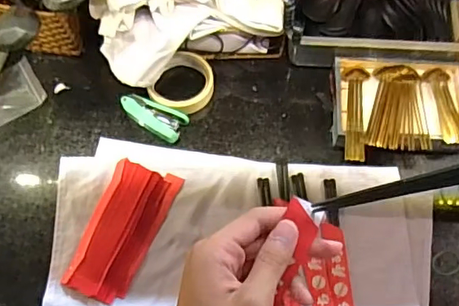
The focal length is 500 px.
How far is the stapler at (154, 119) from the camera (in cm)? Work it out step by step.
Endpoints: (120, 97), (180, 133)
Real span ~ 9.3 cm
Span in the image = sqrt((180 - 120)**2 + (133 - 97)**2) = 70 px
Depth = focal length * real span / span in the image = 500 * 9.3 / 70 = 66.4 cm
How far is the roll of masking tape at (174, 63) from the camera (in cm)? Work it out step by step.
Endpoints: (202, 56), (162, 105)
Real span ~ 8.6 cm
Span in the image = sqrt((202 - 162)**2 + (105 - 56)**2) = 63 px
Depth = focal length * real span / span in the image = 500 * 8.6 / 63 = 68.3 cm
